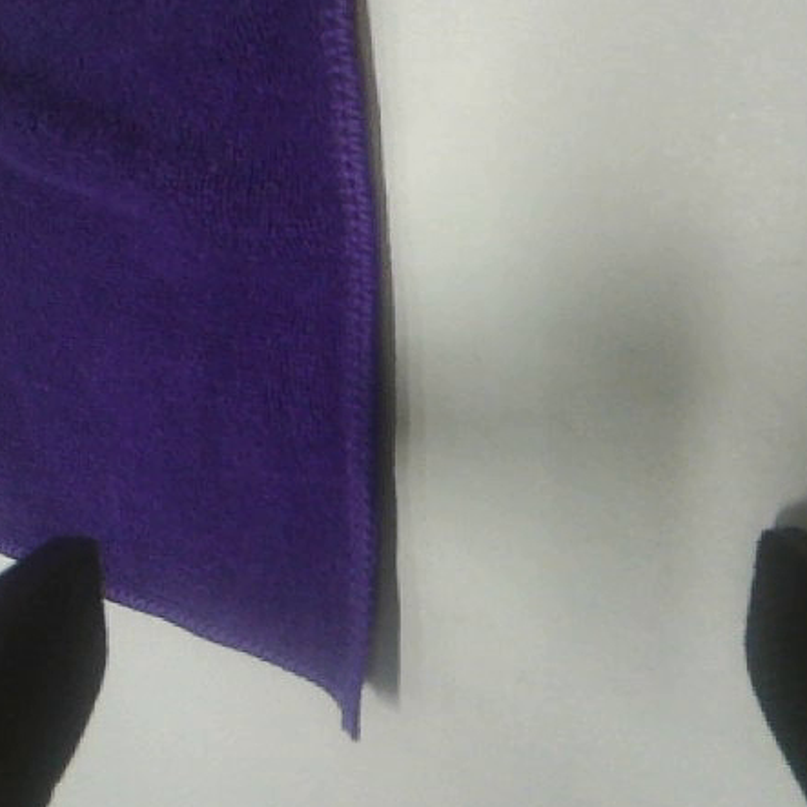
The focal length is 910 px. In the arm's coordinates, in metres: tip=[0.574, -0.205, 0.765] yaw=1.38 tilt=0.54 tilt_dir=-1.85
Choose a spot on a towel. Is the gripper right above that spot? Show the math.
Towel: pixel (112, 255)
Going straight down, the gripper lands at: (496, 531)
Offset right in the image ≈ -0.077 m
Offset up in the image ≈ 0.034 m
Image right, in the arm's axes = (cos(yaw), sin(yaw)) = (cos(1.38), sin(1.38)) = (0.190, 0.982)
Image up, in the arm's axes = (-sin(yaw), cos(yaw)) = (-0.982, 0.190)
Move = offset right × image right + offset up × image up = -0.077 × (0.190, 0.982) + 0.034 × (-0.982, 0.190) = (-0.048, -0.069) m
Target = tip + move = (0.574, -0.205) + (-0.048, -0.069) = (0.526, -0.274) m
Distance to move = √((-0.048)² + (-0.069)²) = 0.084 m
Lined up (within 0.02 m)? 0.084 ≥ 0.02, so no
